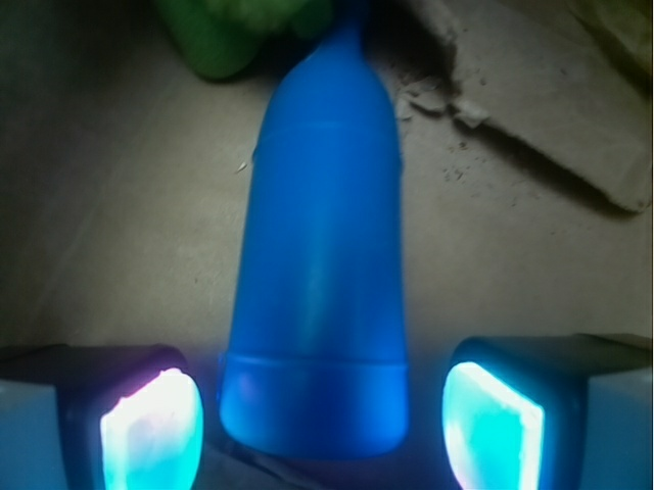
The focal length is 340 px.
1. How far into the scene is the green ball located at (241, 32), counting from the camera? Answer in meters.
Looks like 0.075 m.
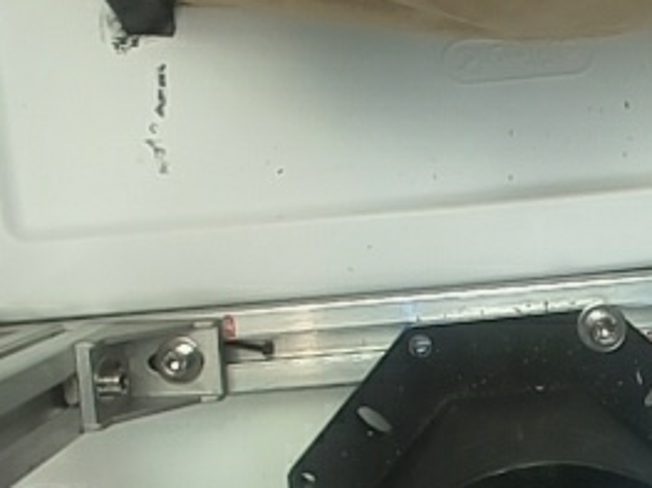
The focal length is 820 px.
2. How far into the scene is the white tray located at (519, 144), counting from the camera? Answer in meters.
Looks like 0.281 m.
